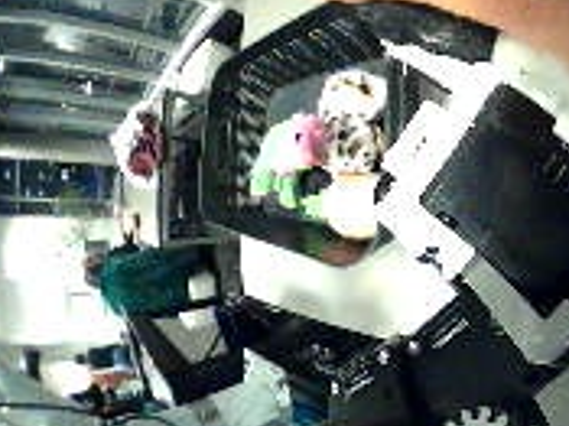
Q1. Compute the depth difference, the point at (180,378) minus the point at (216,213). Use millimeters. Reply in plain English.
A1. The distance from the camera to the point at (180,378) exceeds that to the point at (216,213) by 100 millimetres.

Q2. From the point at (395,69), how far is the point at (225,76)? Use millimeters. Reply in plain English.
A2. distance from the point at (395,69) to the point at (225,76) is roughly 357 millimetres

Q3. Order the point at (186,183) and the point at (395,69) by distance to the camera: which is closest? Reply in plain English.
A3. The point at (186,183) and the point at (395,69) differ in depth, and the closer of them is the point at (395,69).

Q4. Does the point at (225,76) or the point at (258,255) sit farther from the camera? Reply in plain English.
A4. Given the point at (225,76) and the point at (258,255), the farther one from the lens is the point at (258,255).

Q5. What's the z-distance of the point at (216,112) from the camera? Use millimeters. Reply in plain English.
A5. In camera coordinates, the point at (216,112) has a depth of 453 millimetres.

